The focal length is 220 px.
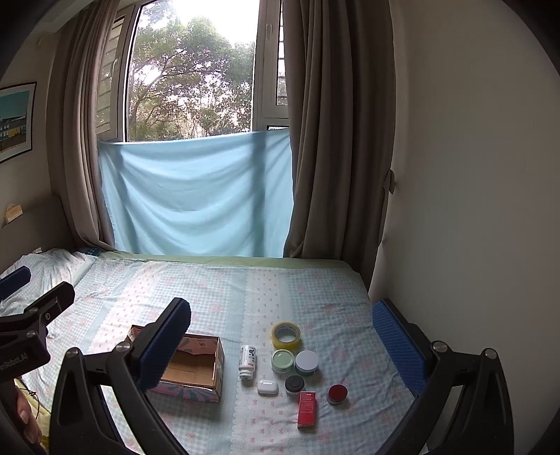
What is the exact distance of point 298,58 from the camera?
0.702 metres

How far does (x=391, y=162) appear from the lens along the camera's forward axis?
2.947 ft

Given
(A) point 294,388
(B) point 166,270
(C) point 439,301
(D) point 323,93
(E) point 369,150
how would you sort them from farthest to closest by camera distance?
(B) point 166,270
(E) point 369,150
(D) point 323,93
(C) point 439,301
(A) point 294,388

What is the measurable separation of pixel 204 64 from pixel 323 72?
2.313ft

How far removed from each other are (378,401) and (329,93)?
44.06 inches

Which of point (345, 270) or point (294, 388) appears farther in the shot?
point (345, 270)

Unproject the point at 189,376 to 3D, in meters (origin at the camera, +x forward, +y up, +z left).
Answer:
(0.517, -0.422, 0.282)

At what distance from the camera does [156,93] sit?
0.908 meters

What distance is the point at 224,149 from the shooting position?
107.1 centimetres

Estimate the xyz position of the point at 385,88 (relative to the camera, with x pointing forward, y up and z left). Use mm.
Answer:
(711, 690, -476)

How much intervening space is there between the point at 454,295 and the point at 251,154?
1121mm

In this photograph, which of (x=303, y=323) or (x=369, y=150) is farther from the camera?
(x=369, y=150)

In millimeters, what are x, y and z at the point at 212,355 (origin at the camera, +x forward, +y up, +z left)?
(598, -377, 221)

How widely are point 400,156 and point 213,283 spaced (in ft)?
3.393

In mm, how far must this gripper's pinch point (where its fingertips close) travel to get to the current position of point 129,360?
94

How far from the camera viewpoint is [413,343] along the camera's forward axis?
7.1 centimetres

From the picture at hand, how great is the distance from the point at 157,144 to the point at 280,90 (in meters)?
0.767

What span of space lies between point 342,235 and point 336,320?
0.483 meters

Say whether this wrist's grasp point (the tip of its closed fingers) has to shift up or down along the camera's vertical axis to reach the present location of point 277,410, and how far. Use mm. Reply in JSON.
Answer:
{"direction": "down", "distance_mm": 431}

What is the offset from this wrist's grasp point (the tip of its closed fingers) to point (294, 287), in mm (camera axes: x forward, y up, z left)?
(784, -171, -57)

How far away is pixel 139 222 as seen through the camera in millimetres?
1230

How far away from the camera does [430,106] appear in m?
0.544

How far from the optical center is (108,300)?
728mm

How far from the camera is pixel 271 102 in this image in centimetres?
96.8

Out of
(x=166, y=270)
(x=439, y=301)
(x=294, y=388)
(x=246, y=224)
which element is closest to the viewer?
(x=294, y=388)

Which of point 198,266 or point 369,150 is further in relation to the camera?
point 198,266

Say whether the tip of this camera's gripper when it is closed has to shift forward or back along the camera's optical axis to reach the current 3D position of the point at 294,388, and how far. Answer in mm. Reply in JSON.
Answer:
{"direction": "forward", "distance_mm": 353}
